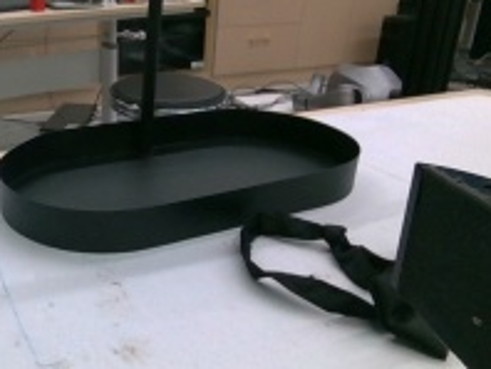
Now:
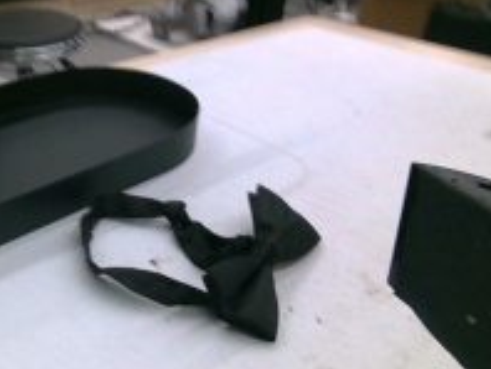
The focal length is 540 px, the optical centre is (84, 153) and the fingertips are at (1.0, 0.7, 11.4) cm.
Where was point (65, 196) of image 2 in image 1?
[225, 213]
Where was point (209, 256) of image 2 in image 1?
[372, 274]
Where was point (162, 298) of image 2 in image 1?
[323, 303]
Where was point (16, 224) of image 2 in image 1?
[178, 229]
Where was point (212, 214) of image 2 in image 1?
[373, 244]
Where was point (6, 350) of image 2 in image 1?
[170, 324]
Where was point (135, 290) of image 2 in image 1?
[296, 293]
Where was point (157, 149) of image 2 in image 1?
[314, 182]
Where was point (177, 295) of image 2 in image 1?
[339, 302]
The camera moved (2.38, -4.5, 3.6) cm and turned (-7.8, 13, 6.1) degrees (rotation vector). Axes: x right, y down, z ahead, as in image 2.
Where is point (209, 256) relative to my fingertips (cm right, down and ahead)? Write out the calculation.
Same point in image 1: (372, 274)
Lens distortion: small
Without the rotation = (372, 274) rotated by (7.8, -13, -6.1) degrees = (232, 170)
Shift in y = 170 - 256 = -86 px
Pixels from centre = 170 - 153 = 17 px
Depth = (focal length · move down - pixels from centre · move ahead) / shift = (540 · (-4.5) - 17 · 3.6) / (-86) = (-2430 - 61.2) / (-86) = -2491.2 / (-86) = 29.0 cm
Right of the camera = (x - centre x) · depth / focal length = (209 - 84) · 29.0 / 540 = 6.7 cm
Down from the camera = (y - centre y) · depth / focal length = (256 - 153) · 29.0 / 540 = 5.5 cm
Offset = (right, down, depth) - fingertips = (6.7, 5.5, 29.0) - (1.0, 0.7, 11.4) = (5.7, 4.8, 17.6) cm
Would closing now pinch that exact spot? no
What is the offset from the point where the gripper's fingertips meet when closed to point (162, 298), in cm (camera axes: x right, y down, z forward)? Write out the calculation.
Same point in image 1: (323, 303)
Lens distortion: small
Without the rotation = (323, 303) rotated by (7.8, -13, -6.1) degrees = (193, 201)
Shift in y = 201 - 298 = -97 px
Pixels from centre = 201 - 153 = 48 px
Depth = (focal length · move down - pixels from centre · move ahead) / shift = (540 · (-4.5) - 48 · 3.6) / (-97) = (-2430 - 172.8) / (-97) = -2602.8 / (-97) = 26.8 cm
Right of the camera = (x - centre x) · depth / focal length = (162 - 84) · 26.8 / 540 = 3.9 cm
Down from the camera = (y - centre y) · depth / focal length = (298 - 153) · 26.8 / 540 = 7.2 cm
Offset = (right, down, depth) - fingertips = (3.9, 7.2, 26.8) - (1.0, 0.7, 11.4) = (2.9, 6.5, 15.4) cm
Would closing now pinch that exact spot? no
